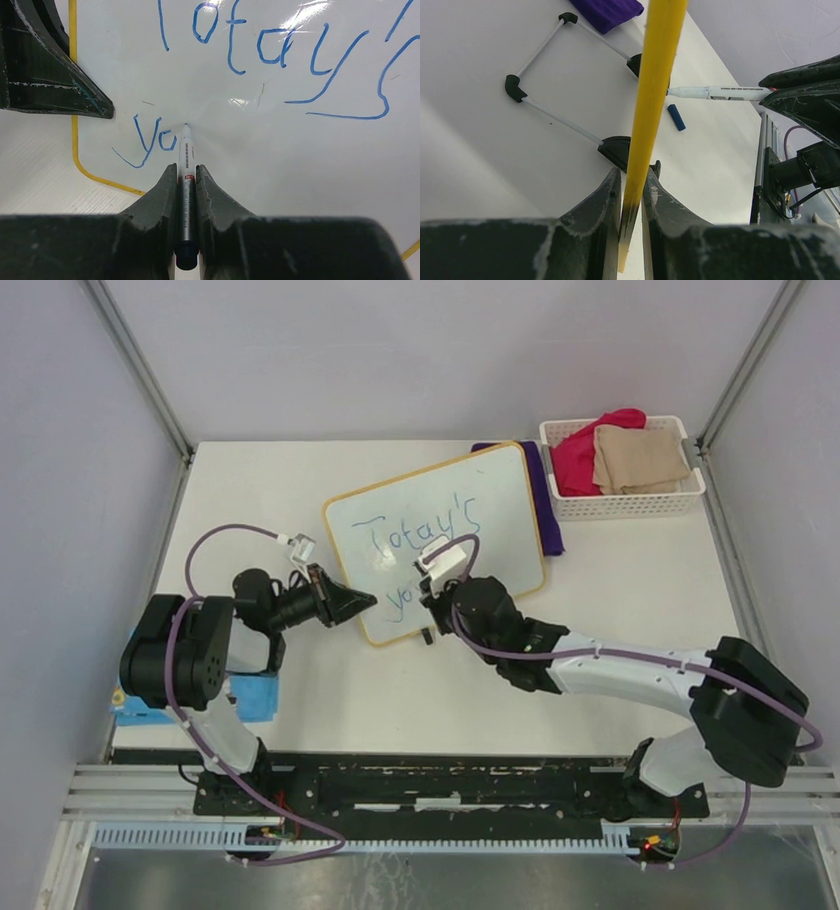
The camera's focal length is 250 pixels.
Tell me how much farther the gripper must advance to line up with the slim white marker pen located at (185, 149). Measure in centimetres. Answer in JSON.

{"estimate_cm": 2.3}

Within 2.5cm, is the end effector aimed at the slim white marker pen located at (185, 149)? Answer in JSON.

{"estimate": true}

